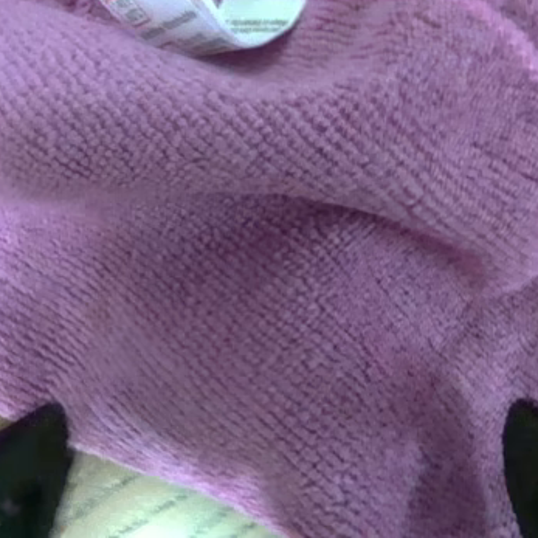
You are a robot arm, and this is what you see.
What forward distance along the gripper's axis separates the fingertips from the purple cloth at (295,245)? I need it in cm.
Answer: 2.3
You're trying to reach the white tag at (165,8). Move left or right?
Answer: left
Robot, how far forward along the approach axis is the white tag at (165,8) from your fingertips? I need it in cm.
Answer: 2.9
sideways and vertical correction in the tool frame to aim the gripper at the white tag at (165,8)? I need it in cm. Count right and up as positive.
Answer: -2.1, 7.4
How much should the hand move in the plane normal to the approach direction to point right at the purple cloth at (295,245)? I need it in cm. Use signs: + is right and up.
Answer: 0.3, 3.0
